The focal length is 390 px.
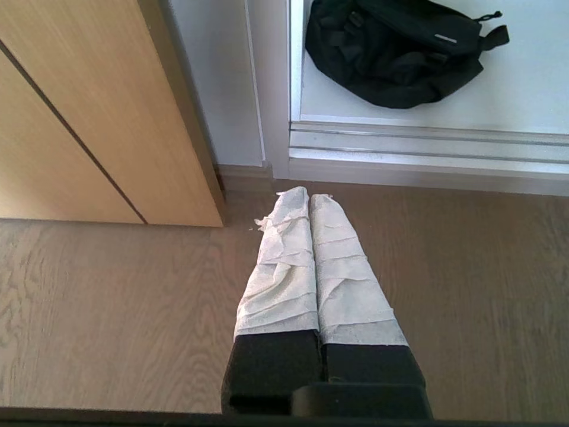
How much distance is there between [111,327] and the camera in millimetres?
690

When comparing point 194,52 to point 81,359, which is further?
point 81,359

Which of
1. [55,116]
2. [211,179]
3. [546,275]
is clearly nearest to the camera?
[55,116]

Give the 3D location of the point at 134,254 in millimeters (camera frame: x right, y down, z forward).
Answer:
(-298, 82, 749)

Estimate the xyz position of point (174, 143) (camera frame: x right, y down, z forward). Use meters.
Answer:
(-0.145, -0.091, 0.502)

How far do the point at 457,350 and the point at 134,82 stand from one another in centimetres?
65.9

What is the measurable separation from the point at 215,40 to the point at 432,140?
0.492 m

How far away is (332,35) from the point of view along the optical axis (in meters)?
0.786

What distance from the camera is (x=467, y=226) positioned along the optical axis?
0.786m

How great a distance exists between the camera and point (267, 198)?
81.4 centimetres

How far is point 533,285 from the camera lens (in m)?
0.732

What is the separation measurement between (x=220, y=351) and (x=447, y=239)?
48.6cm

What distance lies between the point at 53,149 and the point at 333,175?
1.691 feet

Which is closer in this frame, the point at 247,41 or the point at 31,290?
the point at 247,41

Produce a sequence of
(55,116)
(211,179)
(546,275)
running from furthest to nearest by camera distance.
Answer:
(546,275) > (211,179) > (55,116)

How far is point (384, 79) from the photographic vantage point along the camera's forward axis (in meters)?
0.760

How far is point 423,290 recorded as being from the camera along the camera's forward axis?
72.8cm

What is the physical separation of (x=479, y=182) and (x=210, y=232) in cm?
55.6

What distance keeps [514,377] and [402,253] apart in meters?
0.275

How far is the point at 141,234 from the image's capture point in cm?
76.6

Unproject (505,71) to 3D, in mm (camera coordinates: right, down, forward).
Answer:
(479, -307, 855)

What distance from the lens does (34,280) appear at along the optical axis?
72.7cm
